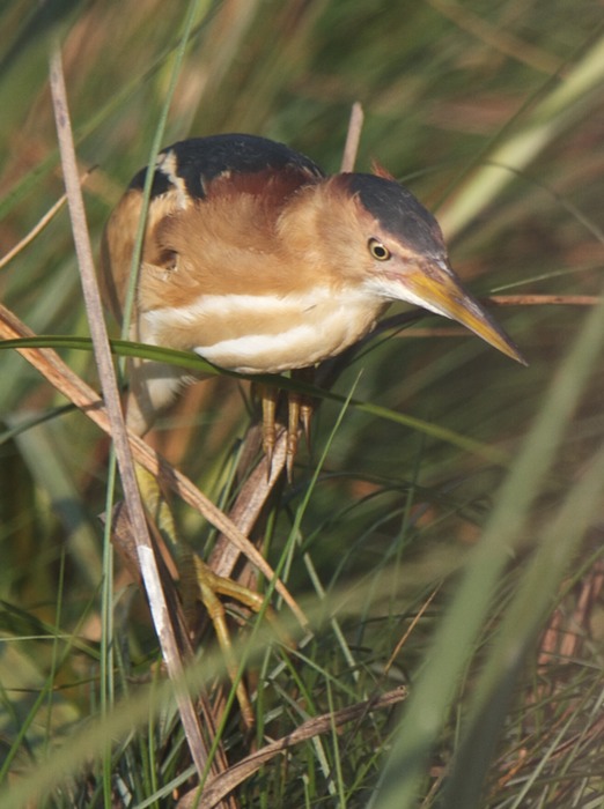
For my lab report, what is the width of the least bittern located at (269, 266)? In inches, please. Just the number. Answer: 4.2
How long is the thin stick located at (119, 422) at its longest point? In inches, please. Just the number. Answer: 8.0
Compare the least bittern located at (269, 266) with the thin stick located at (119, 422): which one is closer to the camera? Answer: thin stick
